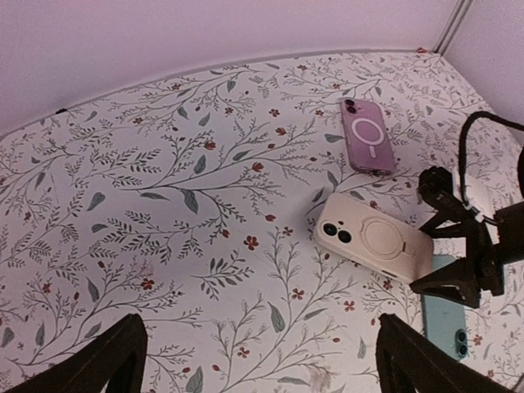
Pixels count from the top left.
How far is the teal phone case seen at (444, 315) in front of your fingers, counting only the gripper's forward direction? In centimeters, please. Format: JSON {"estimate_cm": 12.4}
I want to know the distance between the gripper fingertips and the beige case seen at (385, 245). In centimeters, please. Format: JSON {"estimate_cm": 24.0}
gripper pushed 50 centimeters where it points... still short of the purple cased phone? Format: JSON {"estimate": false}
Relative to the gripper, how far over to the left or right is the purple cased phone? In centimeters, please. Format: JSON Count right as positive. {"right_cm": 16.4}
